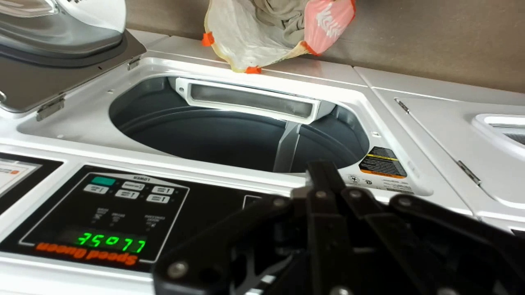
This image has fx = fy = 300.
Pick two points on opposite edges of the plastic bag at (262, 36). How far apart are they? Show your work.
True size ≈ 41.3 cm
Edge pixels: (204, 36), (339, 36)
Size in pixels = 339 − 204 = 135 px
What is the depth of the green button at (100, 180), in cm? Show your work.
True size ≈ 2.7 cm
Edge pixels: (92, 179), (114, 182)
Size in pixels = √((114 − 92)² + (182 − 179)²) = 22 px
Depth = focal length × true size / size in pixels = 300 × 2.7 / 22 = 36.8 cm
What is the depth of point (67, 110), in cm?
52.3
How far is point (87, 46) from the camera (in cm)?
60.7
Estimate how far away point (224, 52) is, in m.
0.84
